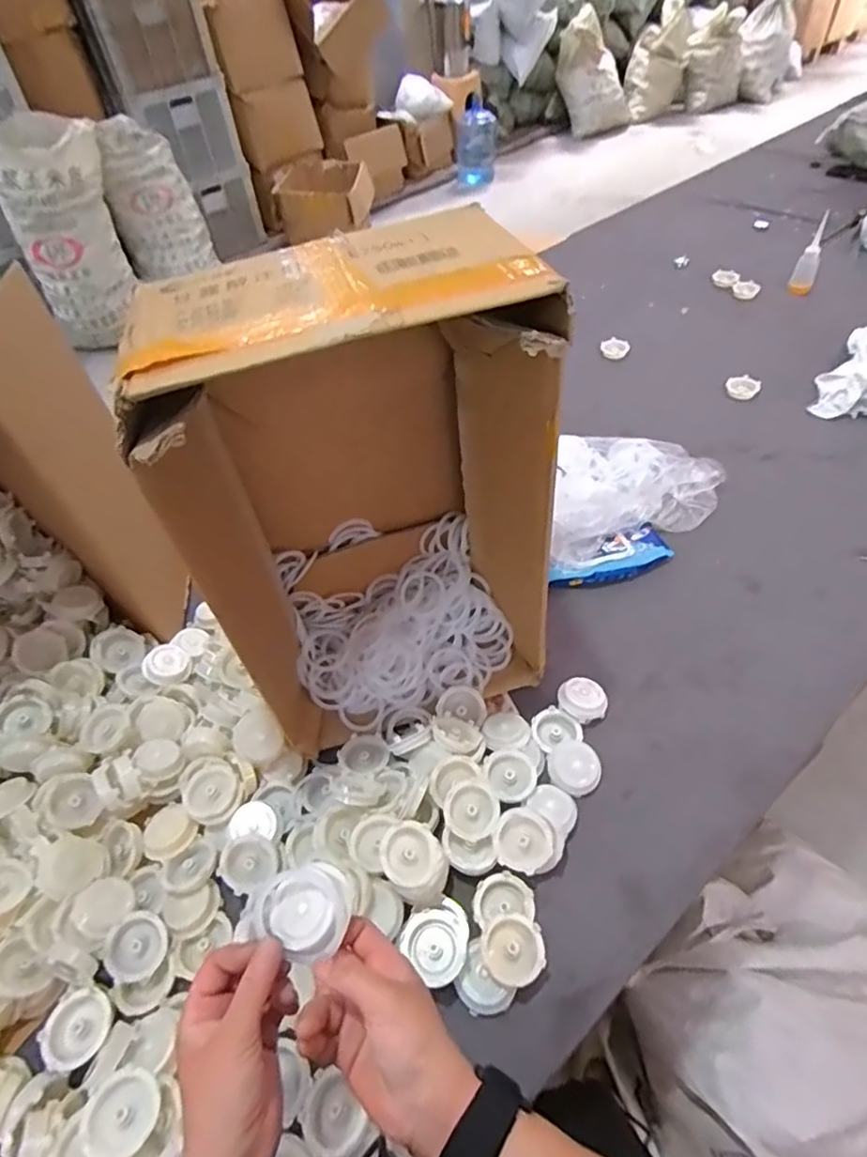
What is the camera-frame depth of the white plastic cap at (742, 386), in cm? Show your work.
Edge pixels: (724, 387), (761, 387)
True size parallel to the image plane: about 7.2 cm
Size in the image = 761 - 724 = 37 px
Focal length: about 590 px
Depth = focal length * true size / size in the image = 590 * 7.2 / 37 = 114.8 cm
